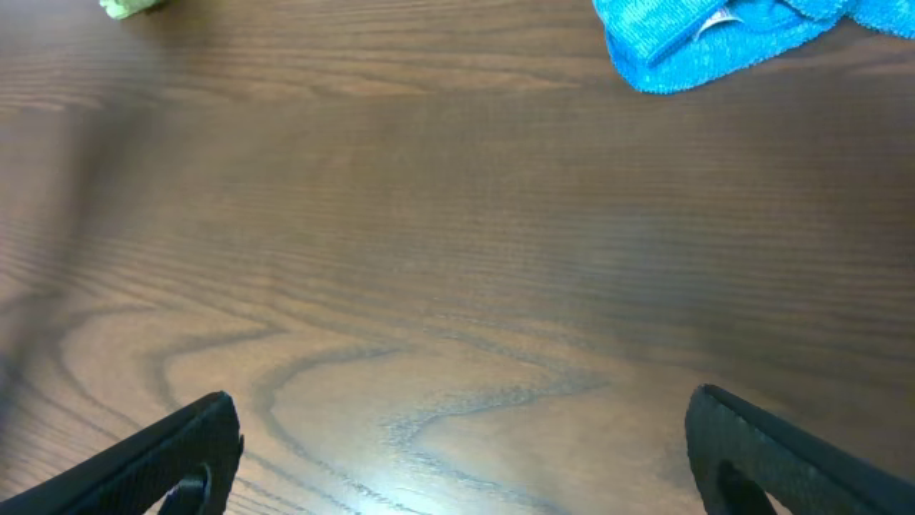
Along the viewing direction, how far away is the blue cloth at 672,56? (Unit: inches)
10.3 inches or so.

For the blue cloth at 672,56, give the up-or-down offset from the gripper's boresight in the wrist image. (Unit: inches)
Approximately 2.6 inches up.

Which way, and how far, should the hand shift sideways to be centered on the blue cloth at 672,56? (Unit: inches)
Just about 4.9 inches to the right.

